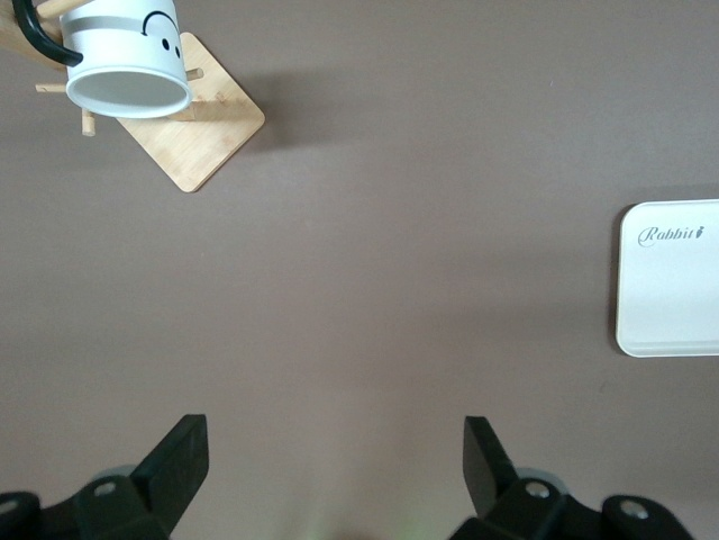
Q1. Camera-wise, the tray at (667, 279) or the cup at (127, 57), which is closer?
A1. the cup

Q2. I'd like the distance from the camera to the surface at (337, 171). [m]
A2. 0.62 meters

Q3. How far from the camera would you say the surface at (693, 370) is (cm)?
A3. 63 centimeters

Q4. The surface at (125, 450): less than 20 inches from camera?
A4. nope

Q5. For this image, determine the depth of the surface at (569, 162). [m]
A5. 0.60 meters

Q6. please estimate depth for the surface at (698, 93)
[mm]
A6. 578 millimeters

